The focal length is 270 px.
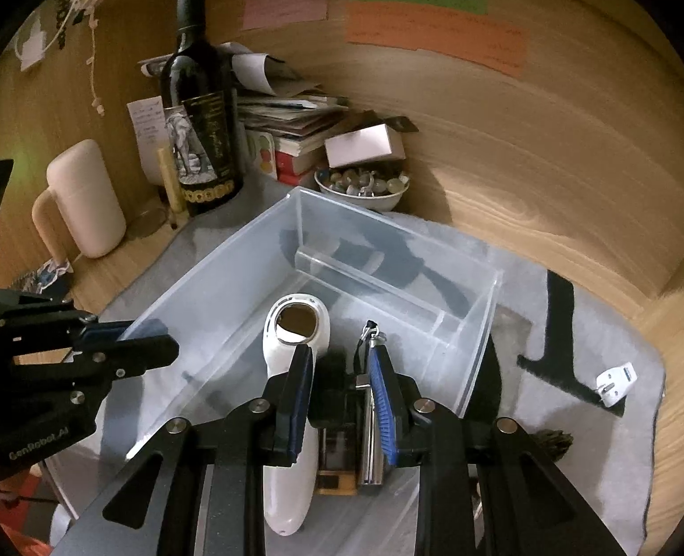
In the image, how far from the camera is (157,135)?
10.92 inches

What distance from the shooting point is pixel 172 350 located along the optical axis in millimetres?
122

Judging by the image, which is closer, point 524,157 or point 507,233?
point 524,157

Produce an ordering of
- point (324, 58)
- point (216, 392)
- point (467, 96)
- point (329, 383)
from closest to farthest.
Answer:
point (329, 383) < point (216, 392) < point (467, 96) < point (324, 58)

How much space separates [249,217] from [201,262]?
15.3 centimetres

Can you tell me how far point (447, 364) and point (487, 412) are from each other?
0.163 ft

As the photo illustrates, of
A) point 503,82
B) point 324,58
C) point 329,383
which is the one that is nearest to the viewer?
point 329,383

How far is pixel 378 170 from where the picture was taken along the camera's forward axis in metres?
0.29

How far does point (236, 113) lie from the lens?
0.23m

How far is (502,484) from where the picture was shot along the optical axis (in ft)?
0.15

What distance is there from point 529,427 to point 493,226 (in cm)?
24.3

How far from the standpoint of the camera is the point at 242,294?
0.19 m

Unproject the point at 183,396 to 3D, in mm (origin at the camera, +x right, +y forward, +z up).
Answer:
(-112, 157, -83)

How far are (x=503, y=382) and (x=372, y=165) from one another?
0.25 metres

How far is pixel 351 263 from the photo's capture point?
22.2 centimetres

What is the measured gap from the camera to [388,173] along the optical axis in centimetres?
29.1

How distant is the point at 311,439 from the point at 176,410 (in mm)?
100

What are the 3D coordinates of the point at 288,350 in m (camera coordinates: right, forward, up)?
(-0.031, 0.151, -0.041)

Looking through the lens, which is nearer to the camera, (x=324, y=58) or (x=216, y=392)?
(x=216, y=392)

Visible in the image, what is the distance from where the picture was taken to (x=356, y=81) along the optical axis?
276 millimetres

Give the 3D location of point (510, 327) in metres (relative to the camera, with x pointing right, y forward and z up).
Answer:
(0.152, 0.212, -0.043)

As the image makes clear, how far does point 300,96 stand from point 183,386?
1.025 ft

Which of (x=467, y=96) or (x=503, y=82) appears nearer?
(x=503, y=82)
